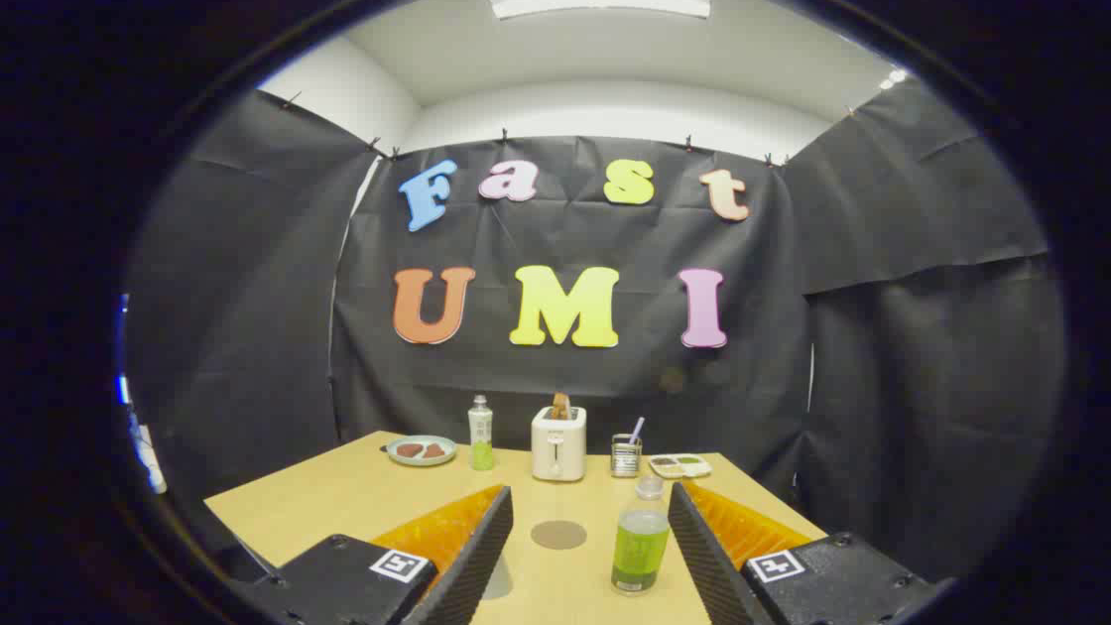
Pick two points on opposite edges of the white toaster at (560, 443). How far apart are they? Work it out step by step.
Real size ≈ 11.9 cm
Edge pixels: (530, 442), (584, 444)
Size in the image = sqrt((584 - 530)^2 + (444 - 442)^2) = 54 px
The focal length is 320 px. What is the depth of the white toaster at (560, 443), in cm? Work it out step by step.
Depth = focal length * real size / size in the image = 320 * 11.9 / 54 = 70.5 cm
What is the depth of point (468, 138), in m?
1.075
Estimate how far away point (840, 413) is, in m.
0.825
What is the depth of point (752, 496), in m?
0.553
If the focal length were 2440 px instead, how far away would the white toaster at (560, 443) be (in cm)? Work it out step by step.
Depth = focal length * real size / size in the image = 2440 * 11.9 / 54 = 537.7 cm
